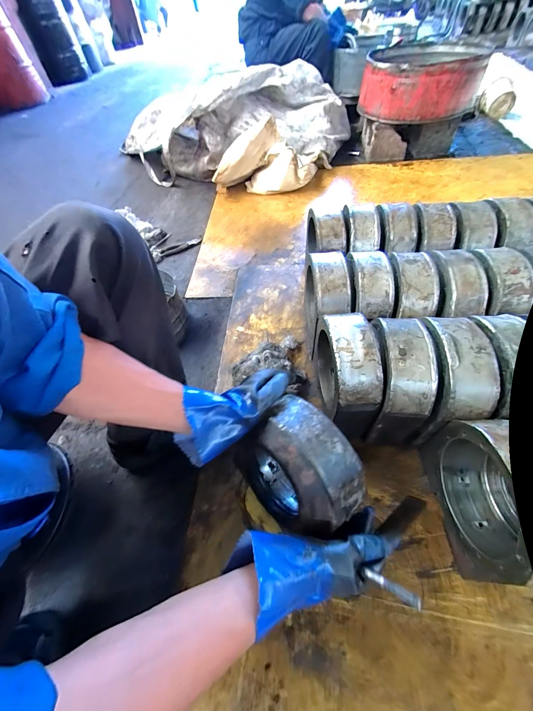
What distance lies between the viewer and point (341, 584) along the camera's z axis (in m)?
0.34

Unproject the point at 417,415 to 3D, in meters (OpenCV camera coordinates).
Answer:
(0.277, 0.110, 0.498)

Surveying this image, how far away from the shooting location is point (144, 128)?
164.7 cm

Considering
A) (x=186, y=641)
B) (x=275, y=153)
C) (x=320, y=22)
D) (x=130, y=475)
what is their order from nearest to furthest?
1. (x=186, y=641)
2. (x=130, y=475)
3. (x=275, y=153)
4. (x=320, y=22)

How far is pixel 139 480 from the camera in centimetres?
64.9

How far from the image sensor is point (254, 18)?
176.4cm

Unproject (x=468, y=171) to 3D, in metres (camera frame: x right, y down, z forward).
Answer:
(1.091, -0.996, 1.464)

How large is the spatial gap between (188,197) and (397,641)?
1.92 meters

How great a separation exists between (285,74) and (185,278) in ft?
4.26

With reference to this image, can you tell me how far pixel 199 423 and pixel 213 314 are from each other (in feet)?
2.04

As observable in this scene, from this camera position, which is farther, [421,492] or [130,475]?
[130,475]

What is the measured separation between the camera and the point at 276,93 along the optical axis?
148.9 centimetres

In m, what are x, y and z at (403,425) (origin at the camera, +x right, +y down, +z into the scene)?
(0.274, 0.140, 0.541)

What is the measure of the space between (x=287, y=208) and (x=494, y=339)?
3.853ft

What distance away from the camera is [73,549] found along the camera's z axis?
565mm

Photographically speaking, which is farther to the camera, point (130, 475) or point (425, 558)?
point (130, 475)

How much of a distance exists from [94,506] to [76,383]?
0.47 m

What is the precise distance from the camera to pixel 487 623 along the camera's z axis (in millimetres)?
451

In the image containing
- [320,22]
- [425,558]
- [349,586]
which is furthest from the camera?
[320,22]

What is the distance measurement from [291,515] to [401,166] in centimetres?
180.7

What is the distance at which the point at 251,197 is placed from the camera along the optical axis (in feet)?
4.92

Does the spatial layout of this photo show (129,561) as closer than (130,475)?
Yes

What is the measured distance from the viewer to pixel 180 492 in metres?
0.63
